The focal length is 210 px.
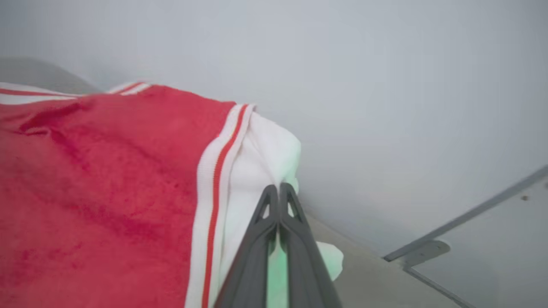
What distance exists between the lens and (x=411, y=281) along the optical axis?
29.5 centimetres

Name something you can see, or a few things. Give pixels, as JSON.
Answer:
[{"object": "pale wall", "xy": [385, 85]}, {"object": "white sleeve", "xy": [261, 162]}, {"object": "metal-framed panel", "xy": [428, 248]}]

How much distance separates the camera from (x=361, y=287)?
27.6 cm

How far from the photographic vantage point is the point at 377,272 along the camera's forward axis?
294mm
